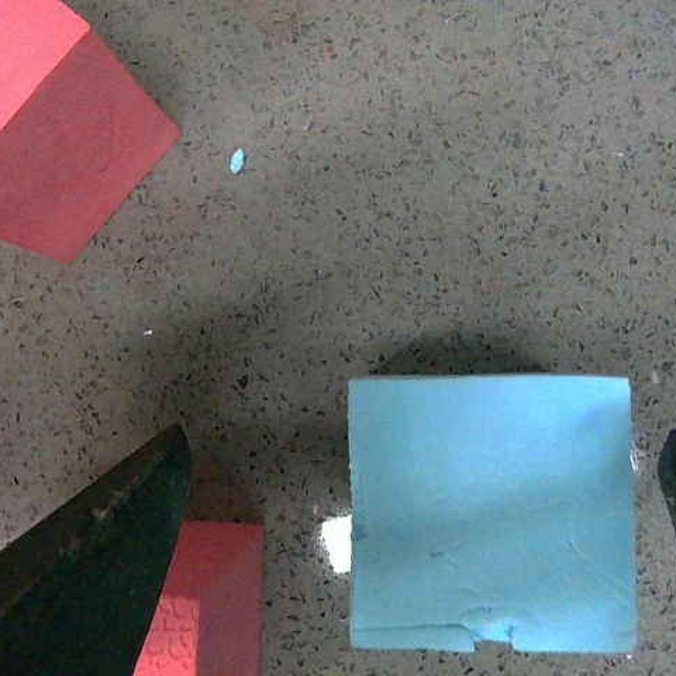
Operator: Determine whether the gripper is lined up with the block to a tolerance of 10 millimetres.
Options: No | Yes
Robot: No
